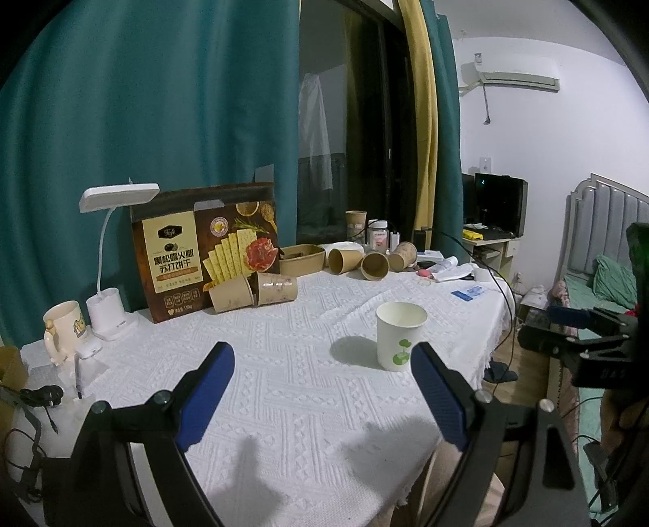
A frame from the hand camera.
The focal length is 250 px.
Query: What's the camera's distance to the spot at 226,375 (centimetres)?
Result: The camera is 10.2 centimetres from the spot at 226,375.
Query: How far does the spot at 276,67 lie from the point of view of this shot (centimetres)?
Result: It's about 47.8 centimetres away.
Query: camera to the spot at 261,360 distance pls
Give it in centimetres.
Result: Around 35.8 centimetres.
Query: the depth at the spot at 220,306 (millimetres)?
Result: The spot at 220,306 sits about 479 millimetres away.
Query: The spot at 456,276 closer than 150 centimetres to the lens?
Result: Yep
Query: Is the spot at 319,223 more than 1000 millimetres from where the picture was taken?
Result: Yep
